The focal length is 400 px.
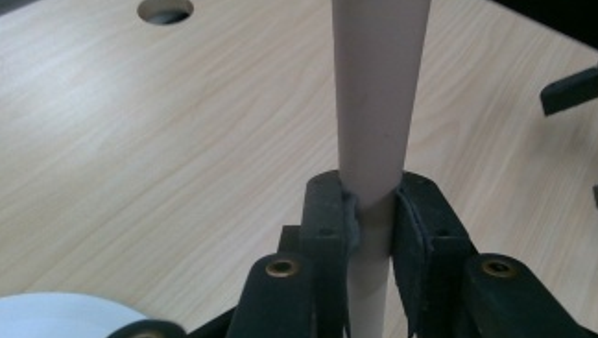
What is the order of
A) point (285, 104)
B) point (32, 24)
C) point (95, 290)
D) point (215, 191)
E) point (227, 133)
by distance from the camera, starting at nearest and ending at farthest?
1. point (95, 290)
2. point (215, 191)
3. point (227, 133)
4. point (285, 104)
5. point (32, 24)

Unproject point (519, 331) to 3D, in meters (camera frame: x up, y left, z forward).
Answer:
(-0.023, -0.031, 0.053)

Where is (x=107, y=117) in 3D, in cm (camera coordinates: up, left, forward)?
(3.7, 13.6, 29.7)

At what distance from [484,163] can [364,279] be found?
224mm

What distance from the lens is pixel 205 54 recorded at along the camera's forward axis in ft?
1.126

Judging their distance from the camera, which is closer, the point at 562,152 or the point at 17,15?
the point at 562,152

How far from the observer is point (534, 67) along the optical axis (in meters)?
0.362

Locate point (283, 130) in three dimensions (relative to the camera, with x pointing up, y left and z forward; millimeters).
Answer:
(29, 11, 299)

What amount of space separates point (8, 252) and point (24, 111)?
109mm

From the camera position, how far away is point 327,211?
0.282ft

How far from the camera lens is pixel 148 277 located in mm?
231

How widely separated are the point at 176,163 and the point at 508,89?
0.929ft

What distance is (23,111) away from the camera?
29.6 cm

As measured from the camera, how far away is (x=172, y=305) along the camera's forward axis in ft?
0.728

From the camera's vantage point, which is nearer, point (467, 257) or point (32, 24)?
point (467, 257)

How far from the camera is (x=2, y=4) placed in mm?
1333

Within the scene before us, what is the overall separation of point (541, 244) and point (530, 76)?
176 millimetres

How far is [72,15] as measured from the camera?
14.18 inches

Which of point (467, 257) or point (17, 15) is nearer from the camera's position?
point (467, 257)

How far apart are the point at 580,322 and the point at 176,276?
24.1 centimetres

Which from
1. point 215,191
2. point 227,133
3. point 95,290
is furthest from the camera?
point 227,133

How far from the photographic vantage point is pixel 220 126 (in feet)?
0.977
